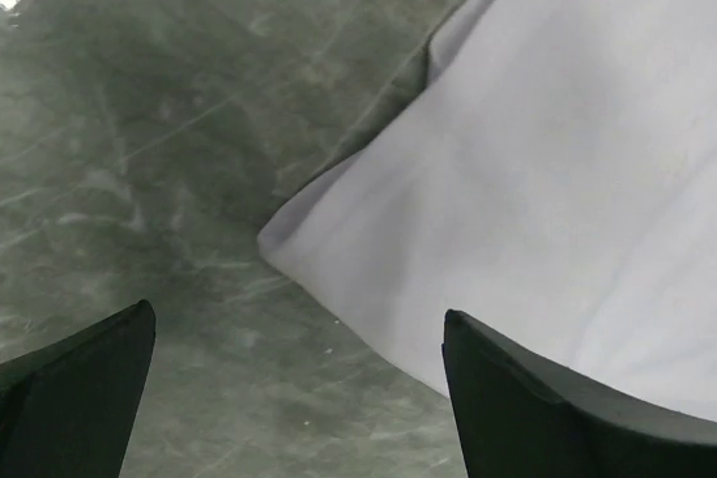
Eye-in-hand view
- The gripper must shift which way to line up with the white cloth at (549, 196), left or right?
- Right
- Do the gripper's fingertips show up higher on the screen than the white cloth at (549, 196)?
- No
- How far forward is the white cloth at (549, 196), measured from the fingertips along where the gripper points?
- 61 mm
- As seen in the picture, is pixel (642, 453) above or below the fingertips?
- Below
